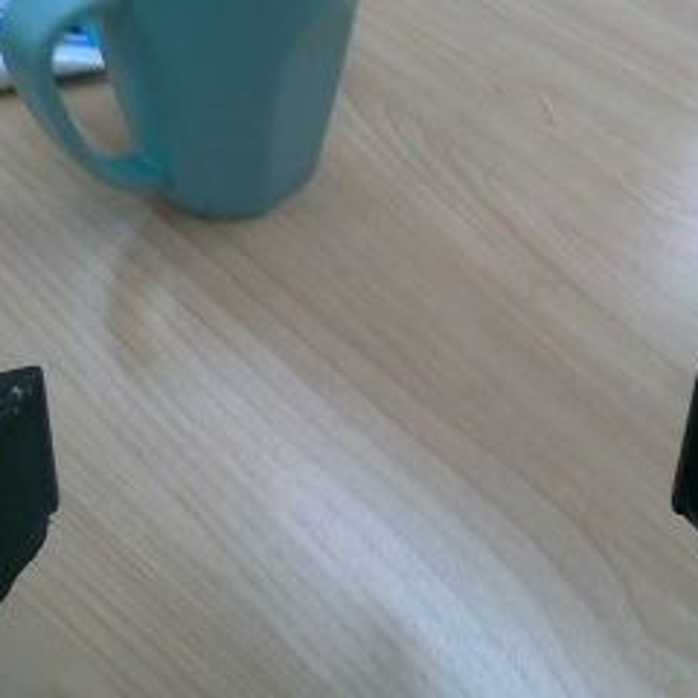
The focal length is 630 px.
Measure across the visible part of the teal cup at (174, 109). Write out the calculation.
Real span ≈ 9.6 cm
Opposite edges: (30, 109), (330, 109)
Span in pixels = 330 - 30 = 300 px
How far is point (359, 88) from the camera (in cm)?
28.2
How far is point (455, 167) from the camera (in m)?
0.262
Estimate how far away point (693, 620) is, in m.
0.179
